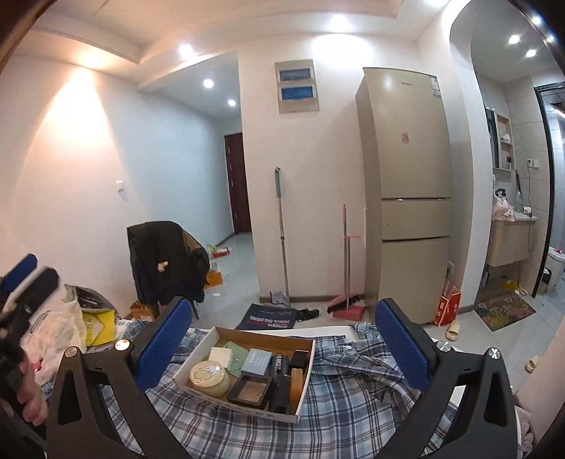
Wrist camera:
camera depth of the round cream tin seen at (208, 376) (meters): 0.315
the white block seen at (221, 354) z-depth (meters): 0.397
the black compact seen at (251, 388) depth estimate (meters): 0.335
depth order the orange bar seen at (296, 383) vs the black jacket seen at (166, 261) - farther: black jacket
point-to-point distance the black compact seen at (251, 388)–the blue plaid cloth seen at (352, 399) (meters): 0.190
